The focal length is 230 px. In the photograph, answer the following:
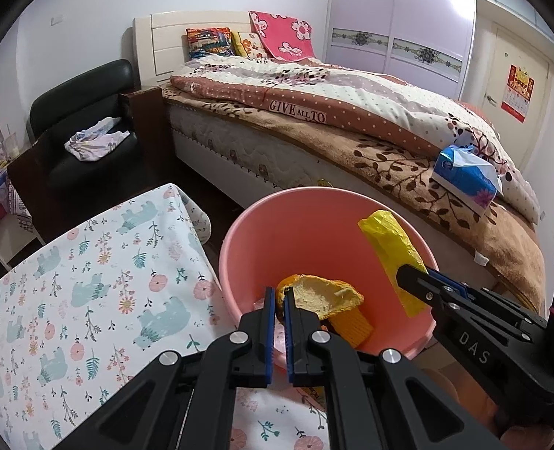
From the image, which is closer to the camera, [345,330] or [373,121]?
[345,330]

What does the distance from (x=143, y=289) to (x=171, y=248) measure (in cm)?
5.8

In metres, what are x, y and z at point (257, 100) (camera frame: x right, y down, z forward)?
(-0.059, -0.381, 0.617)

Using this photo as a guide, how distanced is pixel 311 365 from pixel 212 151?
908 millimetres

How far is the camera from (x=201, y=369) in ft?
0.183

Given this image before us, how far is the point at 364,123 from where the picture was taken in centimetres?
44.9

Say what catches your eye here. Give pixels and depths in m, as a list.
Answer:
- orange peel (324,298): 0.143 m
- bed (355,109): 0.447 m
- flowery counter (97,282): 0.200 m
- pink bucket (311,223): 0.295 m

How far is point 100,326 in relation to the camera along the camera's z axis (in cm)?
16.4

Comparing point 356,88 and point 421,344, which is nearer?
point 421,344

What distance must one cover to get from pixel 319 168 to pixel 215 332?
1.460 ft

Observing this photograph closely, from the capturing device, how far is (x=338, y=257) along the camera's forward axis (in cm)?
31.9

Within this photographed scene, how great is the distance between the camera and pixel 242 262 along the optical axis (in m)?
0.228

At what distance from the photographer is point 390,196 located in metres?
0.404

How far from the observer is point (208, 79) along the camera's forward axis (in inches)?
31.16

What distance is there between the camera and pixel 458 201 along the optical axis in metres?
0.332

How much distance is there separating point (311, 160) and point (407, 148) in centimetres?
23.3

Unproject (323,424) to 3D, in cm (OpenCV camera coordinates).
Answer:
(3.4, 14.8, 11.7)

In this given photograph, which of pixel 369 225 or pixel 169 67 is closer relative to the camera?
pixel 369 225
